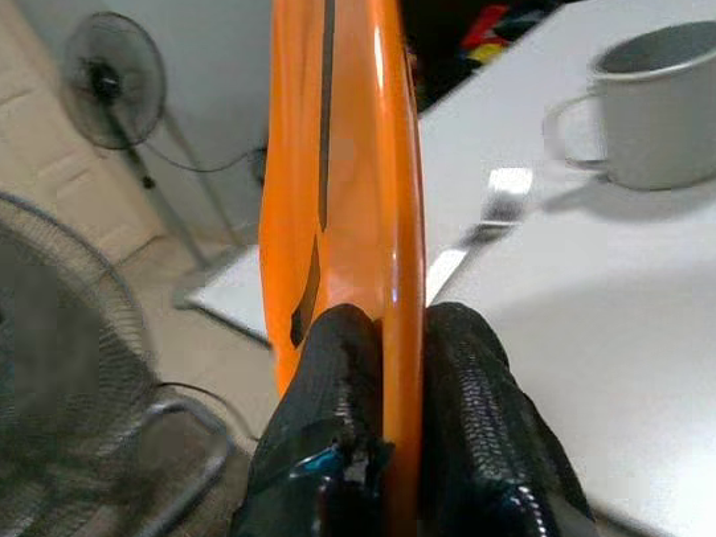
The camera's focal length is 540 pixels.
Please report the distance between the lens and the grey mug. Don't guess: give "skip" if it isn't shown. 31.5 cm
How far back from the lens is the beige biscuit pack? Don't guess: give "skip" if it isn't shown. skip
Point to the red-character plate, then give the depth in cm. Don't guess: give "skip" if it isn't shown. skip
